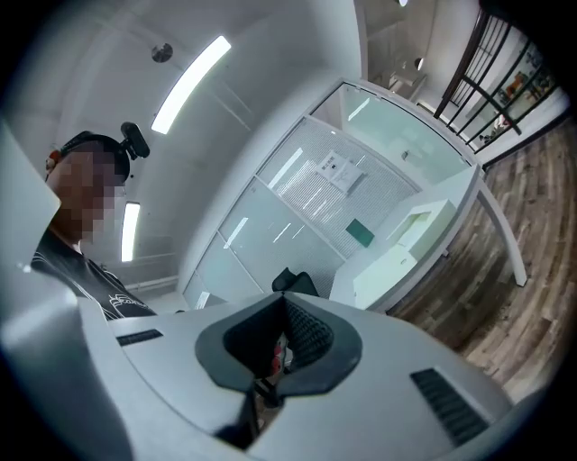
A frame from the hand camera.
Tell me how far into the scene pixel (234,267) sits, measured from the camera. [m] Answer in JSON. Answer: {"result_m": 2.051}
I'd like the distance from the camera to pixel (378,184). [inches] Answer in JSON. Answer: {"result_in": 52.5}
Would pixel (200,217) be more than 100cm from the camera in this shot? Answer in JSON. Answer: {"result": true}
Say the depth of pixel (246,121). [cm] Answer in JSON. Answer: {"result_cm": 194.7}
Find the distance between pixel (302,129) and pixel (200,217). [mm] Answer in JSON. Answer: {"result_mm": 2343}
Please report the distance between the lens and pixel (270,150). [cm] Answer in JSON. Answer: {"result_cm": 184.0}
